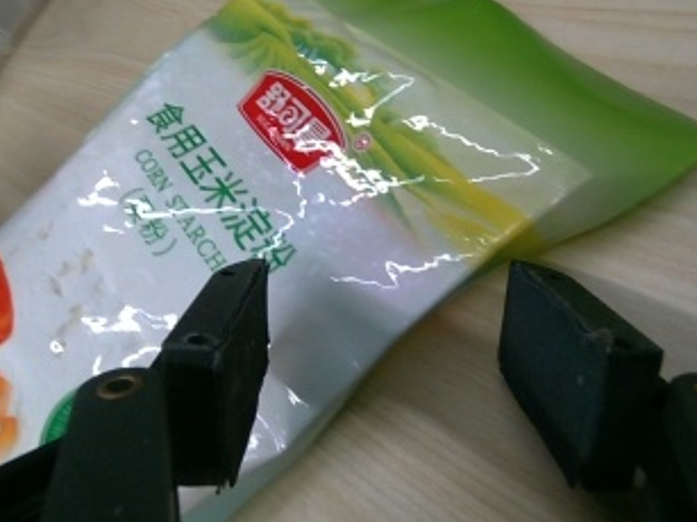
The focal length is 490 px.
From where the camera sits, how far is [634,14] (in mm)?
117

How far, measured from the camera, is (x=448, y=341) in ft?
0.370

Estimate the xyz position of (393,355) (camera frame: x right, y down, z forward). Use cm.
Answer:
(1.1, 2.2, 11.7)

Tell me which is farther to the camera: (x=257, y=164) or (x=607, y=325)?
(x=257, y=164)

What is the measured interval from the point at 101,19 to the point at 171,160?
0.189 m

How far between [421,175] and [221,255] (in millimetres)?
45

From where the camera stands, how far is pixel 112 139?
0.444ft

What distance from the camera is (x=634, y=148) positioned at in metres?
0.087

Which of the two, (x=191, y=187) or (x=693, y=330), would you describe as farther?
(x=191, y=187)

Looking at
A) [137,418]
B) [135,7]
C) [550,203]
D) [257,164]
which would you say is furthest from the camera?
[135,7]

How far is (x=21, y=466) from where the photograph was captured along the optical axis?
61mm

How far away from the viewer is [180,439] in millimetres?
70

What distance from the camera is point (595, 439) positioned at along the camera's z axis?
0.225 feet

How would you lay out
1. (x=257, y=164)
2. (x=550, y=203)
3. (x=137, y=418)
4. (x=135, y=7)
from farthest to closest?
(x=135, y=7) > (x=257, y=164) > (x=550, y=203) > (x=137, y=418)

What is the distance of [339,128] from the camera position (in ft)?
0.369

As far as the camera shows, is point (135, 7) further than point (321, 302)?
Yes

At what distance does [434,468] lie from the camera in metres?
0.105

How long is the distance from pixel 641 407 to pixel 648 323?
0.034 m

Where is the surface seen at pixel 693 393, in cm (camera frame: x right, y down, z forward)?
(4.4, 1.7, 6.4)

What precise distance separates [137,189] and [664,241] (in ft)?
0.392

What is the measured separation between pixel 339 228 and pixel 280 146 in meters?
0.031

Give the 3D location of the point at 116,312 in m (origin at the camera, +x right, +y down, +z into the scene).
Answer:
(-0.049, 0.011, 0.103)

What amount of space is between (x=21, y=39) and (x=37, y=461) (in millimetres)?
342
